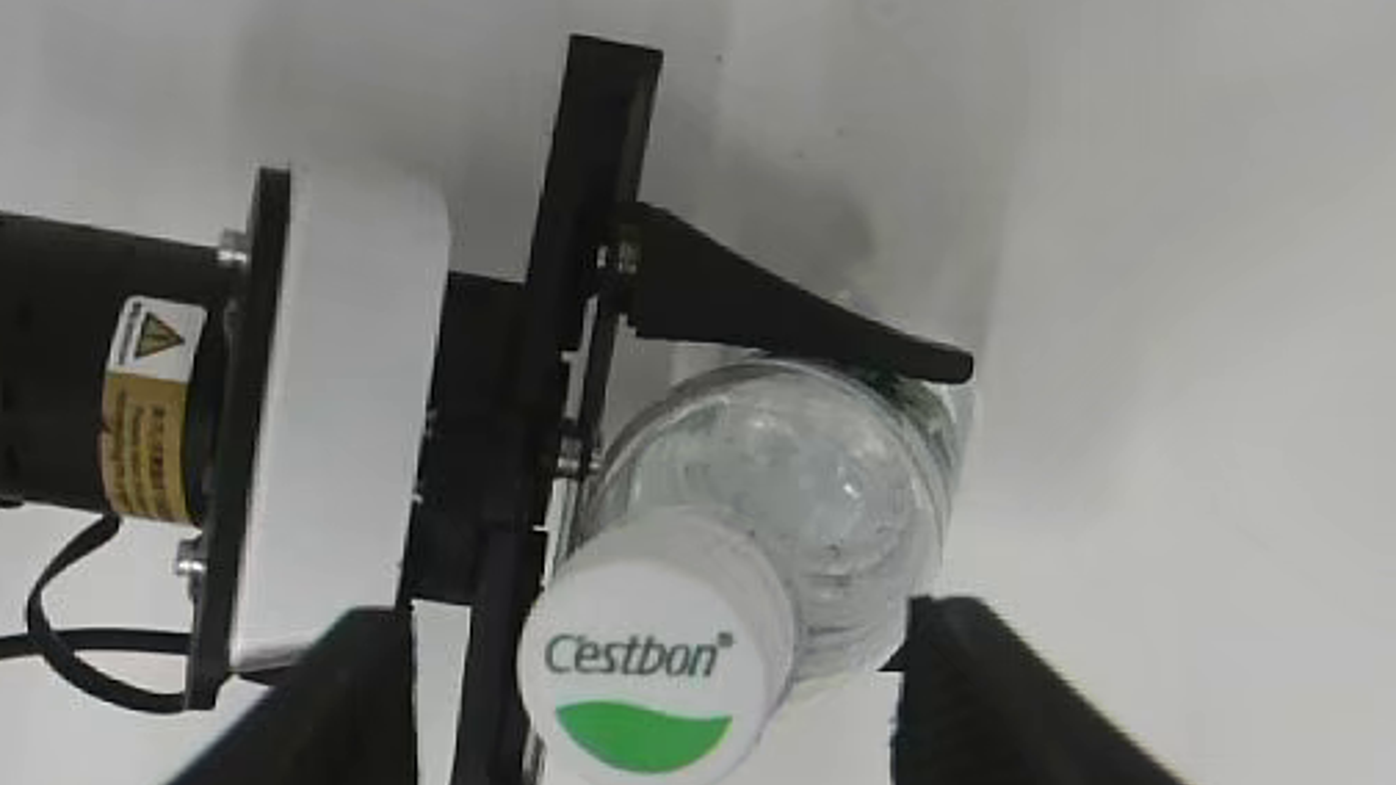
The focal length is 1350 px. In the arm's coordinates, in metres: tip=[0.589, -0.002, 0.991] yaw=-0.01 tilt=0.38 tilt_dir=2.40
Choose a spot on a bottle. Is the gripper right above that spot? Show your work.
Bottle: at (791, 482)
Spot straight below the gripper: (773, 545)
Offset right in the image ≈ -0.008 m
Offset up in the image ≈ -0.005 m (as if seen from straight overhead; perspective puts the point's pixel above the landing spot)
Image right, in the arm's axes = (cos(yaw), sin(yaw)) = (cos(-0.01), sin(-0.01)) = (1.000, -0.010)
Image up, in the arm's axes = (-sin(yaw), cos(yaw)) = (0.010, 1.000)
Move = offset right * image right + offset up * image up = -0.008 * (1.000, -0.010) + (-0.005) * (0.010, 1.000) = (-0.008, -0.005) m
Goal = tip + move = (0.589, -0.002) + (-0.008, -0.005) = (0.581, -0.007) m
Distance to move = sqrt((-0.008)^2 + (-0.005)^2) = 0.009 m
Lined up (within 0.02 m)? 0.009 < 0.02, so yes
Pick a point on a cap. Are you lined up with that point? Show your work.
Cap: at (645, 689)
Spot straight below the gripper: (773, 545)
Offset right in the image ≈ -0.014 m
Offset up in the image ≈ -0.016 m
Image right, in the arm's axes = (cos(yaw), sin(yaw)) = (cos(-0.01), sin(-0.01)) = (1.000, -0.010)
Image up, in the arm's axes = (-sin(yaw), cos(yaw)) = (0.010, 1.000)
Move = offset right * image right + offset up * image up = -0.014 * (1.000, -0.010) + (-0.016) * (0.010, 1.000) = (-0.014, -0.016) m
Goal = tip + move = (0.589, -0.002) + (-0.014, -0.016) = (0.575, -0.018) m
Distance to move = sqrt((-0.014)^2 + (-0.016)^2) = 0.021 m
Lined up (within 0.02 m)? 0.021 >= 0.02, so no
